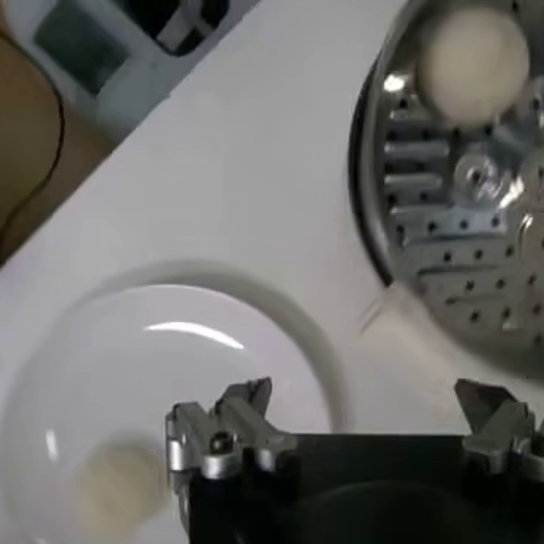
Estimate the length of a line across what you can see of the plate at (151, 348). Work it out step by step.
Physical size: about 29.1 cm
Edges: (1, 466), (281, 330)
Apparent size = sqrt((281 - 1)^2 + (466 - 330)^2) = 311 px
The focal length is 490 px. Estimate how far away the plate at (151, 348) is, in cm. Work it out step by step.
Distance = focal length * physical size / apparent size = 490 * 29.1 / 311 = 45.8 cm
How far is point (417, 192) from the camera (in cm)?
35.8
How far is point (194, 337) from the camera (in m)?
0.473
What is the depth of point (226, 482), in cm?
14.2
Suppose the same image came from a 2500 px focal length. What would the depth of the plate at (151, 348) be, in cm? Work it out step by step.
Distance = focal length * physical size / apparent size = 2500 * 29.1 / 311 = 233.9 cm
